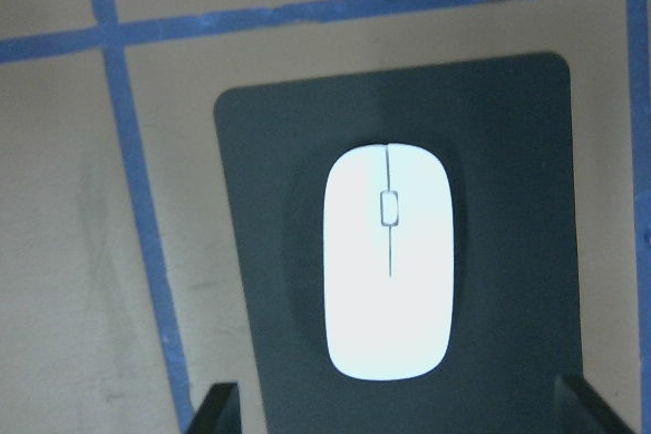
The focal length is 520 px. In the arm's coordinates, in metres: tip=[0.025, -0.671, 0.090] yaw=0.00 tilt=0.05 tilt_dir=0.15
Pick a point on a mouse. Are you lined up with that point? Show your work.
Mouse: pixel (389, 250)
Where the gripper would land: (372, 308)
Gap right in the picture ≈ 0.008 m
Gap up in the picture ≈ 0.028 m
Picture right, in the arm's axes = (cos(yaw), sin(yaw)) = (cos(0.00), sin(0.00)) = (1.000, 0.000)
Picture up, in the arm's axes = (-sin(yaw), cos(yaw)) = (0.000, 1.000)
Move = gap right × picture right + gap up × picture up = 0.008 × (1.000, 0.000) + 0.028 × (0.000, 1.000) = (0.008, 0.028) m
Target = tip + move = (0.025, -0.671) + (0.008, 0.028) = (0.033, -0.643) m
Length of the move = √(0.008² + 0.028²) = 0.029 m
Lined up (within 0.02 m)? 0.029 ≥ 0.02, so no
